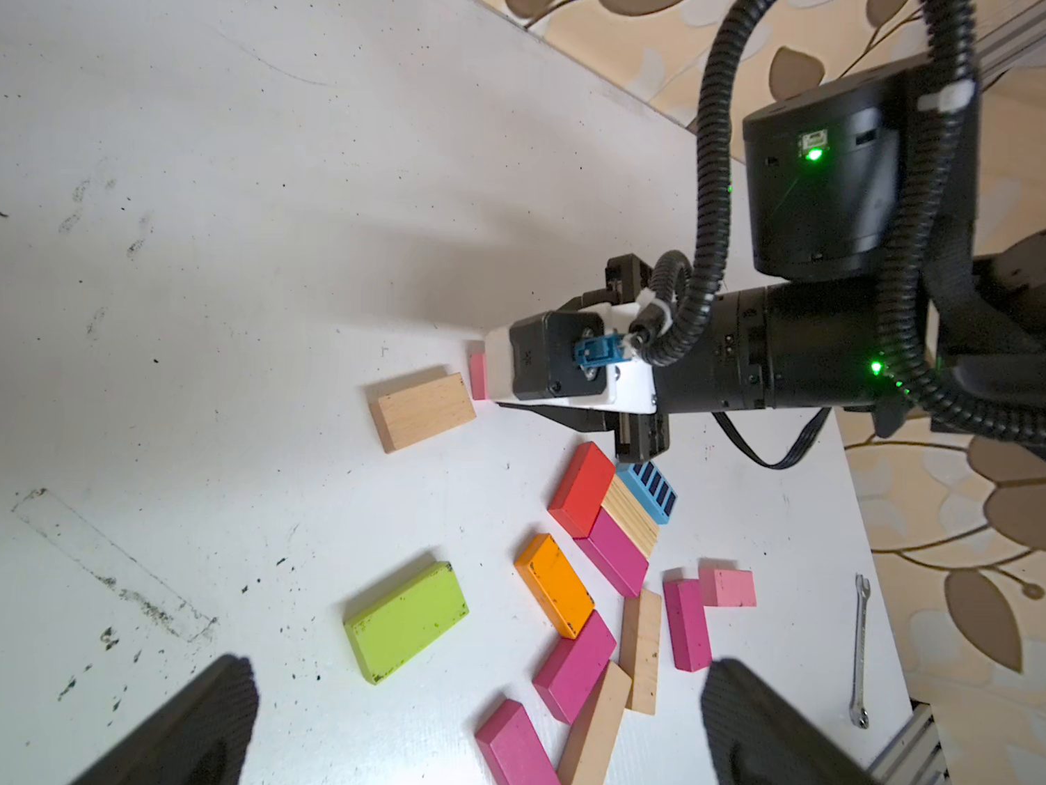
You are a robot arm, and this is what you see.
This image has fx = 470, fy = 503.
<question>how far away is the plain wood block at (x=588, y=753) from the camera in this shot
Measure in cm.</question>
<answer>Close to 28.3 cm.</answer>
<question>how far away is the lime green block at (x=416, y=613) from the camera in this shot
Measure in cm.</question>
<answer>Close to 23.9 cm.</answer>
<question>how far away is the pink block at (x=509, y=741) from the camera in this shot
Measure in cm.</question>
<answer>Close to 25.6 cm.</answer>
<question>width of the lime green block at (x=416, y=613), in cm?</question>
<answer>3.1 cm</answer>
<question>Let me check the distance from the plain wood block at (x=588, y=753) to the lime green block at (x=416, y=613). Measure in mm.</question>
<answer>My estimate is 145 mm.</answer>
